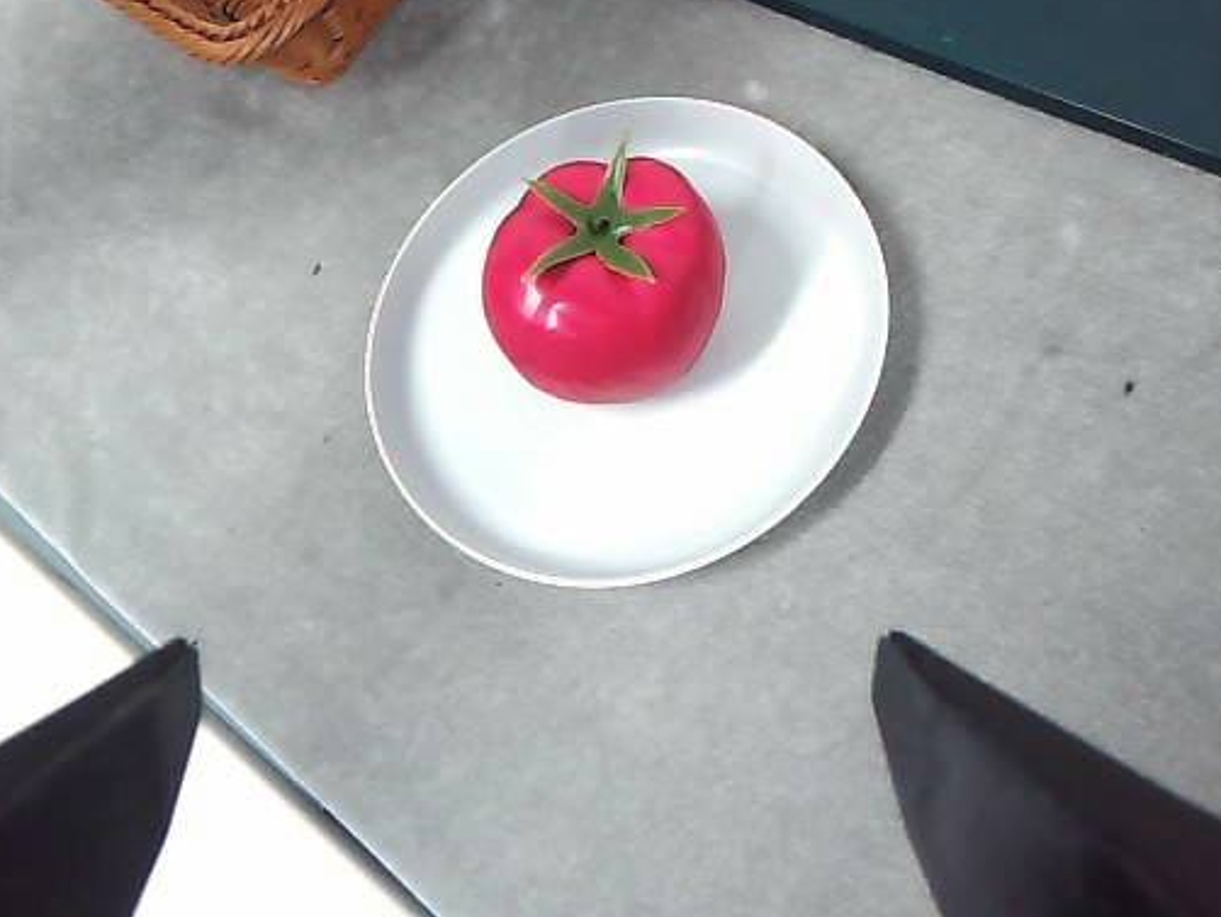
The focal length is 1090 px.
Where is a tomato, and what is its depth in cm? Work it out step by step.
Pixel: (601, 288)
Endpoints: (549, 390), (663, 162)
Span in pixels = sqrt((663 - 549)^2 + (390 - 162)^2) = 255 px
True span ≈ 8.2 cm
Distance from the camera = focal length * true span / span in pixels = 1090 * 8.2 / 255 = 35.1 cm
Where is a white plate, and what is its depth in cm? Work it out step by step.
Pixel: (563, 494)
Endpoints: (437, 532), (815, 153)
Span in pixels = sqrt((815 - 437)^2 + (532 - 153)^2) = 535 px
True span ≈ 18.5 cm
Distance from the camera = focal length * true span / span in pixels = 1090 * 18.5 / 535 = 37.7 cm
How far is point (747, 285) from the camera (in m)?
0.384
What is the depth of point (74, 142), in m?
0.531
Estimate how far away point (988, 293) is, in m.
0.359
